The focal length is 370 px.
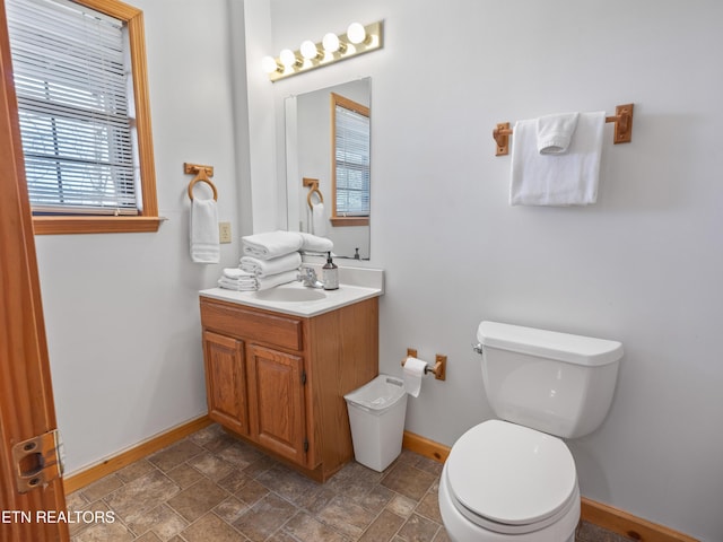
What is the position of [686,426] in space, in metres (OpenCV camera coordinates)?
(1.13, 0.54, 1.28)

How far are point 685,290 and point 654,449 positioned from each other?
1.95ft

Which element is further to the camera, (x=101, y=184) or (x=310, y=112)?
(x=310, y=112)

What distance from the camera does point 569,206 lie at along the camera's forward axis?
138 centimetres

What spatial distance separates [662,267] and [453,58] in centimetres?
116

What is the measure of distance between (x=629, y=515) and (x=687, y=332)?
0.75m

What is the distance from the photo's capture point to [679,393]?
1282 mm

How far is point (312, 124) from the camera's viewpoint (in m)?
2.12

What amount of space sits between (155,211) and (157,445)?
123cm

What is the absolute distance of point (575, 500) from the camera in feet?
3.47

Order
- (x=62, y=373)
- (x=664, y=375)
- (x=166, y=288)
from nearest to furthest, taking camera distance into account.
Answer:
(x=664, y=375)
(x=62, y=373)
(x=166, y=288)

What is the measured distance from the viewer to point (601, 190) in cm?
134

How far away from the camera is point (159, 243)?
188 cm

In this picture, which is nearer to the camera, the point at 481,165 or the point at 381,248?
the point at 481,165

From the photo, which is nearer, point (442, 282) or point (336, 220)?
point (442, 282)

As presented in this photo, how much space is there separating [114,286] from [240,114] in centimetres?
117

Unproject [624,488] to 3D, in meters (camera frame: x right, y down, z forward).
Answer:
(1.01, 0.84, 1.41)

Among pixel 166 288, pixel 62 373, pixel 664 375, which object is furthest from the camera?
pixel 166 288

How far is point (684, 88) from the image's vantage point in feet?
3.88

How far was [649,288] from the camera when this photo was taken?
1295 mm

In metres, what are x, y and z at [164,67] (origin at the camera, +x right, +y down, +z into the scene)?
(-0.99, -1.02, 1.83)

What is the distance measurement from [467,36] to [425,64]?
202 mm

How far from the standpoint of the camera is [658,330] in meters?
1.29
